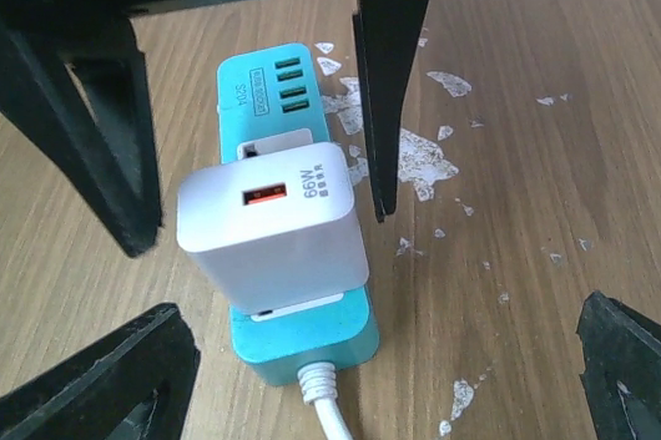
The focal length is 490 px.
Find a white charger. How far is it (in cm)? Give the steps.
Position in the image: (267, 222)
Edges: (182, 248), (354, 202)
Size in pixels = sqrt((354 - 182)^2 + (248 - 202)^2) = 178 px
True size ≈ 4.8 cm
Depth = focal length * true size / size in pixels = 490 * 4.8 / 178 = 13.2 cm
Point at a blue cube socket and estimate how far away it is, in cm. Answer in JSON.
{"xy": [267, 89], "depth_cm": 23.6}
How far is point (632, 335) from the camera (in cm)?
7.5
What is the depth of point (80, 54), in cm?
12.9
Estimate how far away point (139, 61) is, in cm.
16.2
